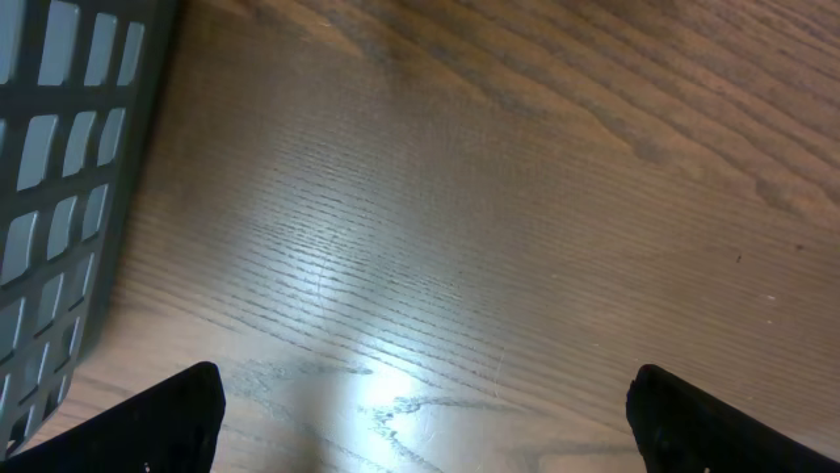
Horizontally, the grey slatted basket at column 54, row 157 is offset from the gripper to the left.
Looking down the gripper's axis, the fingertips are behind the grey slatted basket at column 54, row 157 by 0.076 m.
